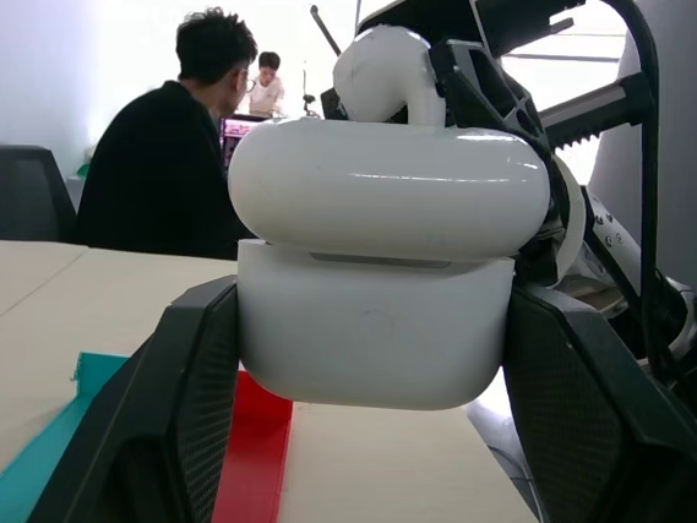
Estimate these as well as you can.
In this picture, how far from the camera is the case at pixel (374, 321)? 8.6 centimetres
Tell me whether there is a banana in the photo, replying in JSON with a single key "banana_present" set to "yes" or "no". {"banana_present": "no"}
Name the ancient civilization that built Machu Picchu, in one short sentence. The Inca built Machu Picchu.
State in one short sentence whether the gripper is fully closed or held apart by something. The gripper's fingers are held apart by a white object between them.
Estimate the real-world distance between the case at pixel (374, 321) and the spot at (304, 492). 28.1 centimetres
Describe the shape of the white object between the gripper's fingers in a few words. Rounded box with a lid
